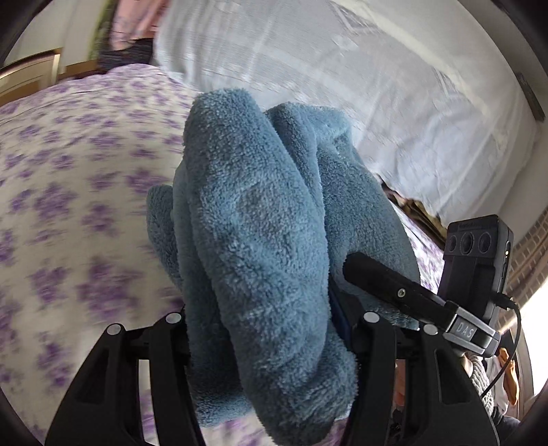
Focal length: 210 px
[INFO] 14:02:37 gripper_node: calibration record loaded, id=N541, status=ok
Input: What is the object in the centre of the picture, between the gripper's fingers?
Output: It is a bunched-up piece of soft, fluffy fabric.
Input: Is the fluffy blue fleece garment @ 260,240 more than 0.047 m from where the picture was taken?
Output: yes
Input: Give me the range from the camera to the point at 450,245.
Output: about 0.154 m
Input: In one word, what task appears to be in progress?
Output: Folding
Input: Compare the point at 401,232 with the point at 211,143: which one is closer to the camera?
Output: the point at 211,143
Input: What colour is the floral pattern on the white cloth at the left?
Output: Purple
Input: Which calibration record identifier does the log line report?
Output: N541
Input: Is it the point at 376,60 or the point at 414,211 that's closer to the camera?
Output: the point at 376,60
